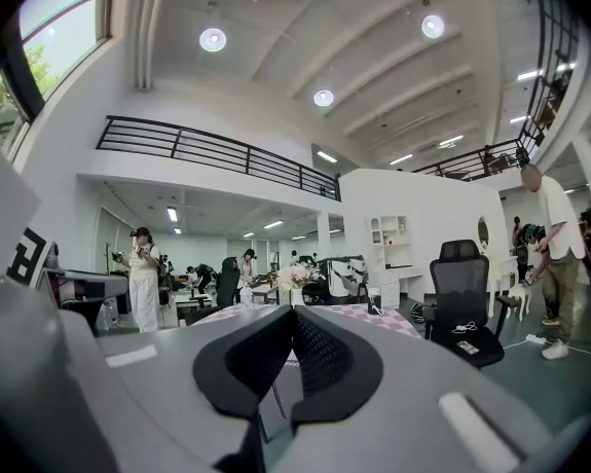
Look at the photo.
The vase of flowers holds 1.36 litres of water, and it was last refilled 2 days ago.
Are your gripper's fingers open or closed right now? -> My gripper is closed, with the fingertips together.
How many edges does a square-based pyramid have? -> Eight edges
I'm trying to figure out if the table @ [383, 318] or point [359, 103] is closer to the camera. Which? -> the table @ [383, 318]
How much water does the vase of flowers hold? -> 1.36 litres
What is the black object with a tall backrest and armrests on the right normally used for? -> It is an office chair, used for sitting on.
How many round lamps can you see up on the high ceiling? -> Three round lamps.
